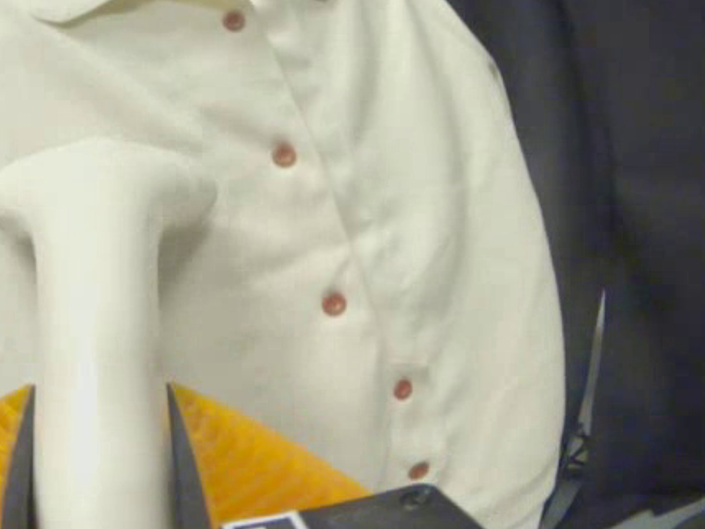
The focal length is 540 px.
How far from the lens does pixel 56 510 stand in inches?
3.63

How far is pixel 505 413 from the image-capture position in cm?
36.2

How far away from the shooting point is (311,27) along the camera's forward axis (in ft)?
1.092

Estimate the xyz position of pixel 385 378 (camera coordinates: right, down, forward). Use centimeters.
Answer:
(2.5, 8.0, 33.0)

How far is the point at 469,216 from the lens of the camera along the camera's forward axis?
1.238 ft

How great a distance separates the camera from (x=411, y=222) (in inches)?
13.78

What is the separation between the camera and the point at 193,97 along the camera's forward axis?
0.932 ft

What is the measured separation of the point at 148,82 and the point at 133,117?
1.05 inches

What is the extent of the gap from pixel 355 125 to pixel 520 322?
0.640ft

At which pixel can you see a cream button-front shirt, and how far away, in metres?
[230, 206], 0.288 metres

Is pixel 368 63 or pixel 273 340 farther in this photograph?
pixel 368 63

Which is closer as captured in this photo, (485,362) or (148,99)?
(148,99)

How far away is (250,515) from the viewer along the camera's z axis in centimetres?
9.5

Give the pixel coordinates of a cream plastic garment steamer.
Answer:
[99,337]

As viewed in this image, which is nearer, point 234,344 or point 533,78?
point 234,344

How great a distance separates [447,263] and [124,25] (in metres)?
0.270

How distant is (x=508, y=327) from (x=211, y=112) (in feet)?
0.853

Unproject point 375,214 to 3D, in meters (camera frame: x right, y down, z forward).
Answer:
(0.015, -0.034, 0.338)

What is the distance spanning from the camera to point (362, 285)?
325 mm
